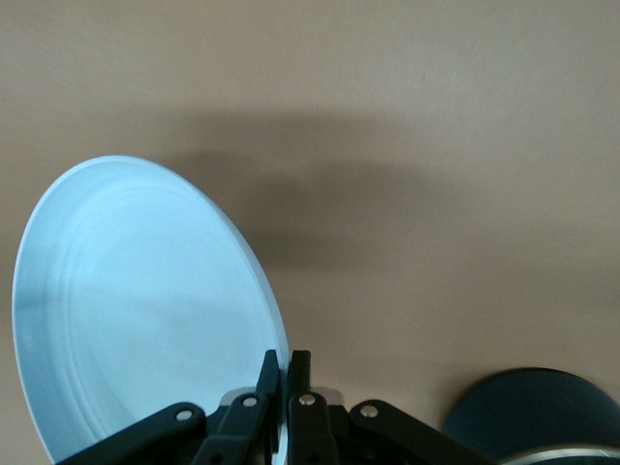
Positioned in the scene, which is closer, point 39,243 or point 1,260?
point 39,243

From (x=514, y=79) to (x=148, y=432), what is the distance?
283mm

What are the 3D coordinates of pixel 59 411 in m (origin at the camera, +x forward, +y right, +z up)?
(0.217, -0.148, -0.104)

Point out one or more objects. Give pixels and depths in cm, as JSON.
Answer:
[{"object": "blue plate", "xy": [136, 310], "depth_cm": 21.2}]

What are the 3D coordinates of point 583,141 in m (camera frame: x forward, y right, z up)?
(0.256, 0.187, 0.063)

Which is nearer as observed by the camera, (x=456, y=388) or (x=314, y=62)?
(x=314, y=62)

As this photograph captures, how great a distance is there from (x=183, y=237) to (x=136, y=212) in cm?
3.1

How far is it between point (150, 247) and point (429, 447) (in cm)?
16.3

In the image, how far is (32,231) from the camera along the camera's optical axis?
204 millimetres

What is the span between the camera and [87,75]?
294mm

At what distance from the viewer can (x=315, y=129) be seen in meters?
0.281

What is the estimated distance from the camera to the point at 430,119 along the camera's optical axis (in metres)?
0.266

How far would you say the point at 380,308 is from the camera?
317mm

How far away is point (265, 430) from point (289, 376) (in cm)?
2.6

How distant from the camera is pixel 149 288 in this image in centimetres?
20.5

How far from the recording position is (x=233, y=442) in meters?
0.091

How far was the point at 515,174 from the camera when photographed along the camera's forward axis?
0.883 ft

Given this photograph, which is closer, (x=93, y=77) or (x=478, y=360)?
(x=93, y=77)
